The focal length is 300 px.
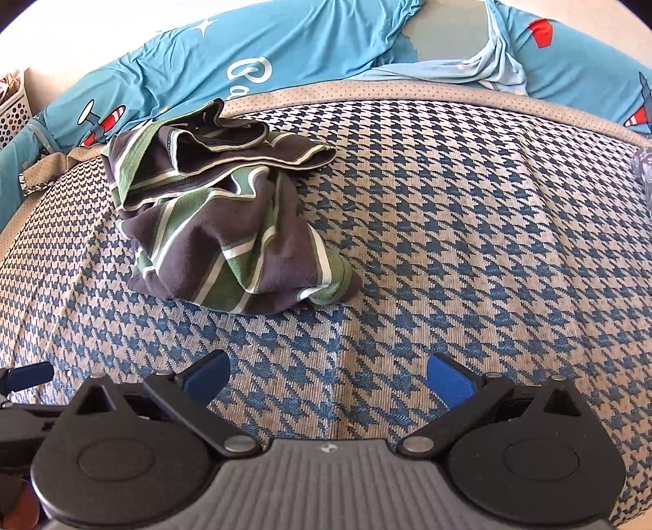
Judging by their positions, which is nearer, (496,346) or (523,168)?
(496,346)

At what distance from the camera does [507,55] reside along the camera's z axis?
0.971 ft

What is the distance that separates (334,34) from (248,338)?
0.43 m

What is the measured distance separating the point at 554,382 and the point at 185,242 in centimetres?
20.8

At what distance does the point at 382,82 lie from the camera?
363 mm

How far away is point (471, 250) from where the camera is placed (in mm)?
232

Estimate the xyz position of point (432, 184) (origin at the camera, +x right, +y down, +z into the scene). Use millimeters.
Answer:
(101, -96, 272)

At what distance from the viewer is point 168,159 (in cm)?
23.0

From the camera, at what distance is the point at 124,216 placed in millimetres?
244

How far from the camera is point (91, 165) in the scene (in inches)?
17.21

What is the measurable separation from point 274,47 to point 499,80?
34.6 cm

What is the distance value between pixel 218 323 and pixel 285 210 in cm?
10.0

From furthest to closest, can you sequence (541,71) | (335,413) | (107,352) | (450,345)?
1. (541,71)
2. (107,352)
3. (450,345)
4. (335,413)

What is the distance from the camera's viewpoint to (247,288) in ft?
0.64

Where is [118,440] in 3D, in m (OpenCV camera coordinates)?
(-0.046, 0.034, 0.048)

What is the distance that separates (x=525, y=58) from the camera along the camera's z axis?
0.30 metres

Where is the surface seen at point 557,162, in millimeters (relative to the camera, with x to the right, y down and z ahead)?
(278, -146, 269)

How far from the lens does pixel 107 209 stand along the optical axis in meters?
0.33

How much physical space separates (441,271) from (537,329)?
3.48 inches

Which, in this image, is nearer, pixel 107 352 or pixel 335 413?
pixel 335 413

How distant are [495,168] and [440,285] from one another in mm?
166

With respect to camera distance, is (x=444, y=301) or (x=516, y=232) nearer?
(x=444, y=301)

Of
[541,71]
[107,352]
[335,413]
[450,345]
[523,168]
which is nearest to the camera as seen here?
[335,413]
